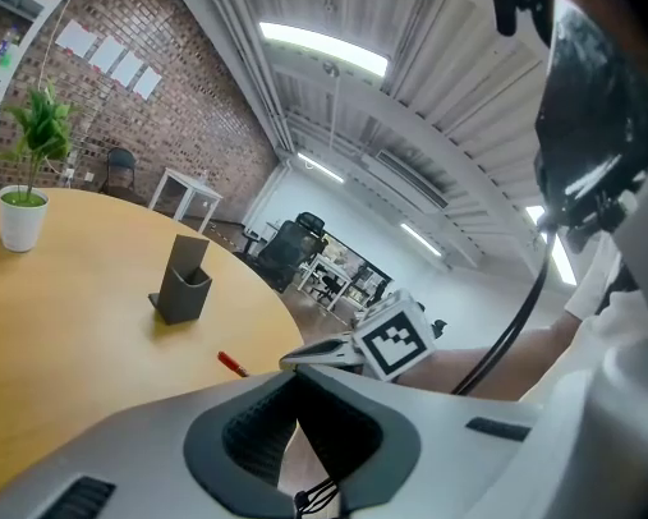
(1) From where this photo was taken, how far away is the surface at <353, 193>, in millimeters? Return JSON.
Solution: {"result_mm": 4781}
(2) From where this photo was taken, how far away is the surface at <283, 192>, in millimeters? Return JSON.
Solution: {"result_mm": 4773}
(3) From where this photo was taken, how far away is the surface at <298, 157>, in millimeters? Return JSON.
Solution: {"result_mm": 4463}
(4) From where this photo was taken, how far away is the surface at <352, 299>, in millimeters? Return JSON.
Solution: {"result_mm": 5182}
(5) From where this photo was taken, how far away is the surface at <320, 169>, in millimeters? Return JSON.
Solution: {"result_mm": 4332}
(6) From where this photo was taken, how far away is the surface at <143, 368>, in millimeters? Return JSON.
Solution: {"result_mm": 178}
